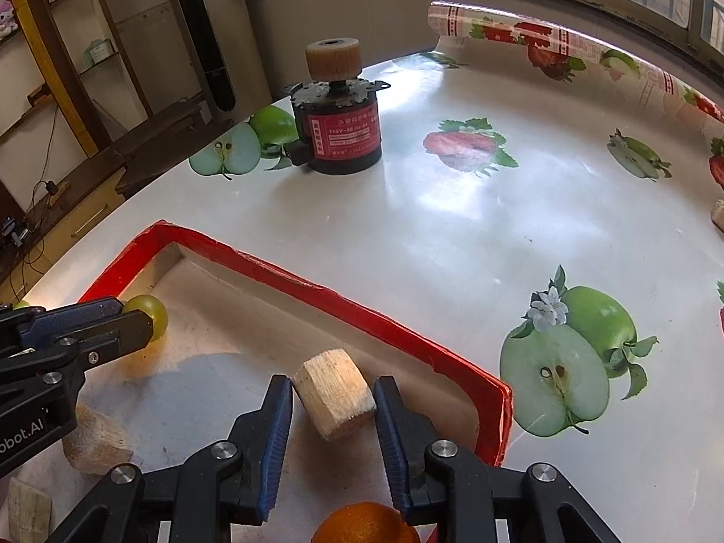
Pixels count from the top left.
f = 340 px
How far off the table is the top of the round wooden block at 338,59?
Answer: It reaches 3.5 inches.
